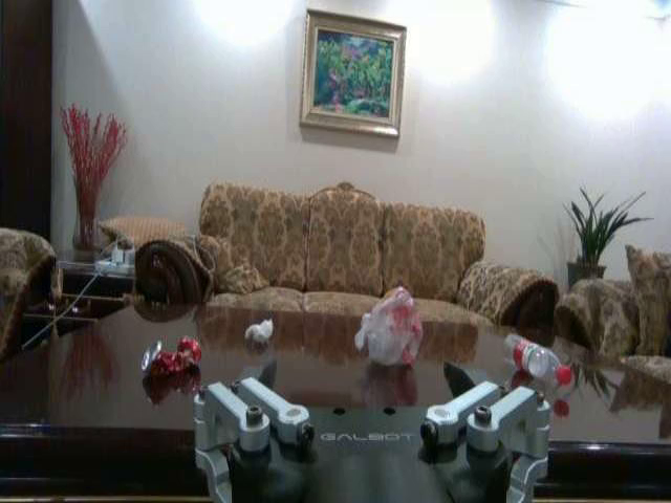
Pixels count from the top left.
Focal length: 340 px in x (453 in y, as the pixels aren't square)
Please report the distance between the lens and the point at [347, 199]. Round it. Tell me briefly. I'd estimate 2.5 m.
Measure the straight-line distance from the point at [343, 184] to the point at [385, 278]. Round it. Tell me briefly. 0.6 m
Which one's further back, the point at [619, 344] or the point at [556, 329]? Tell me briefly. It's the point at [556, 329].
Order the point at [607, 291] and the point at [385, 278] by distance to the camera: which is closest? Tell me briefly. The point at [607, 291] is closer.
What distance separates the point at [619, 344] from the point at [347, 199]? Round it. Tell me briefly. 1.6 m
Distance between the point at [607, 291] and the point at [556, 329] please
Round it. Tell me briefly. Straight line: 0.3 m.
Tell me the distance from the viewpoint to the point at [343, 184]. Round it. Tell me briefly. That's 2.6 m.
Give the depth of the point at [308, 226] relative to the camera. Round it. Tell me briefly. Close to 2.4 m.
